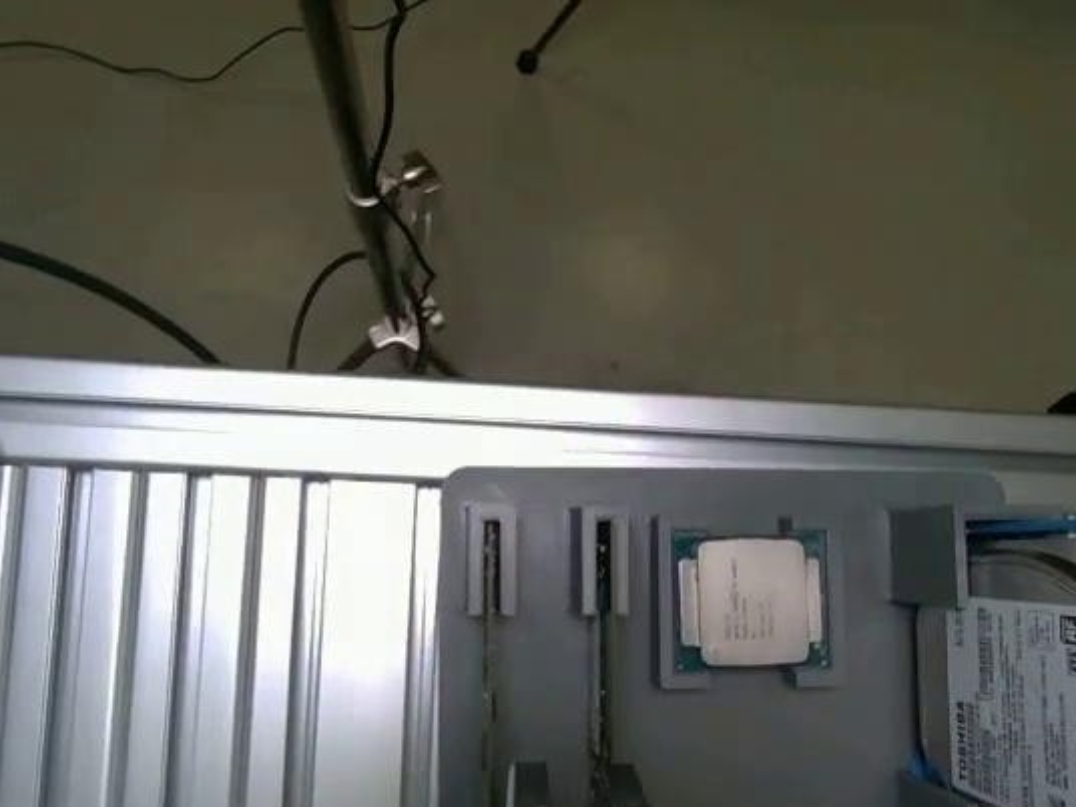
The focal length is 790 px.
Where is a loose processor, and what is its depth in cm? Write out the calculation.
Location: (749, 605)
Opposite edges: (680, 601), (824, 598)
Apparent span = sqrt((824 - 680)**2 + (601 - 598)**2) = 144 px
Real span ~ 5.0 cm
Distance from the camera = focal length * real span / apparent span = 790 * 5.0 / 144 = 27.4 cm
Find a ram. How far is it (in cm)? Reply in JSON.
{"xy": [599, 673], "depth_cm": 26.4}
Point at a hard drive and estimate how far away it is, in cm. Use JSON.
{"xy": [1056, 713], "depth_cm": 21.3}
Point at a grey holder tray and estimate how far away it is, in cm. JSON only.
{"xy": [836, 745], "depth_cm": 27.5}
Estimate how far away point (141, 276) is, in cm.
112.0
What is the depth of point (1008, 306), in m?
1.251
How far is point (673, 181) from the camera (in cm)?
121.9
